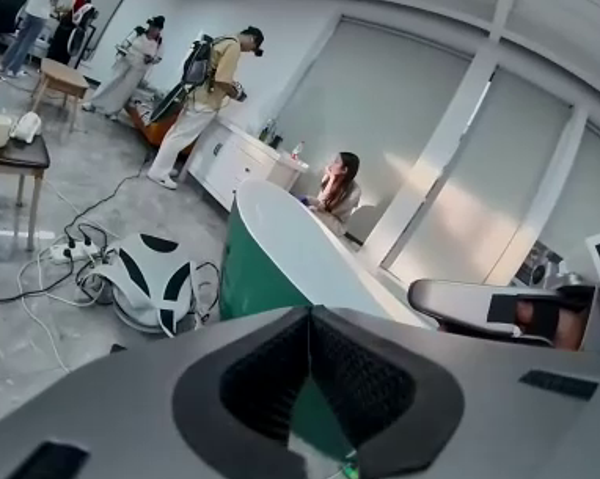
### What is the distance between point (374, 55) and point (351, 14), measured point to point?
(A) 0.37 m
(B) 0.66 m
B

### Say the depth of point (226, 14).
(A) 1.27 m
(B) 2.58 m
B

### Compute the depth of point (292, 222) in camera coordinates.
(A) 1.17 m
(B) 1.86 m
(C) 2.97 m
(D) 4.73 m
A

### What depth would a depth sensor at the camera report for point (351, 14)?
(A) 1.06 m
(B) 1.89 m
B

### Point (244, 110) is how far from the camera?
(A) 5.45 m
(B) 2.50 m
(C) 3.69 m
B

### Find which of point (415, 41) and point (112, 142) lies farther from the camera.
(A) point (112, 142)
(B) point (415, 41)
A

